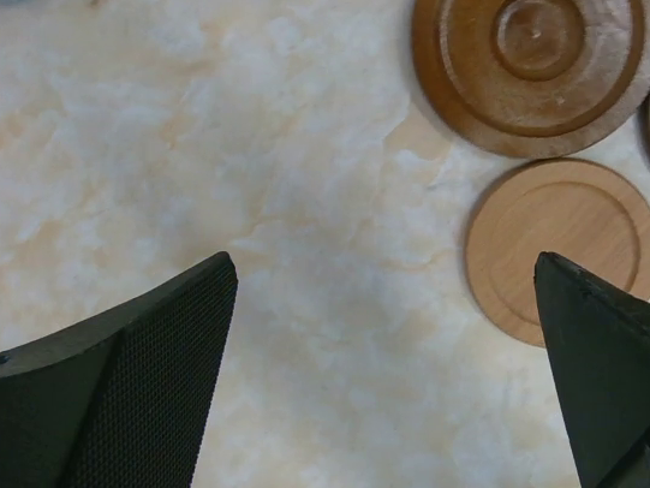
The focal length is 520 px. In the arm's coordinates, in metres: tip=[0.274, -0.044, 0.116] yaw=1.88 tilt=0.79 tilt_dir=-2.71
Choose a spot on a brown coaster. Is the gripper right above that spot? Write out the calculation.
Brown coaster: at (565, 208)
Going straight down, the gripper lands at: (410, 222)
Offset right in the image: about 0.072 m
Offset up in the image: about 0.008 m
Image right, in the arm's axes = (cos(yaw), sin(yaw)) = (cos(1.88), sin(1.88)) = (-0.304, 0.953)
Image up, in the arm's axes = (-sin(yaw), cos(yaw)) = (-0.953, -0.304)
Move = offset right * image right + offset up * image up = 0.072 * (-0.304, 0.953) + 0.008 * (-0.953, -0.304) = (-0.030, 0.066) m
Target = tip + move = (0.274, -0.044) + (-0.030, 0.066) = (0.244, 0.022) m
Length of the move = sqrt((-0.030)^2 + 0.066^2) = 0.072 m
Lined up (within 0.02 m)? 0.072 >= 0.02, so no
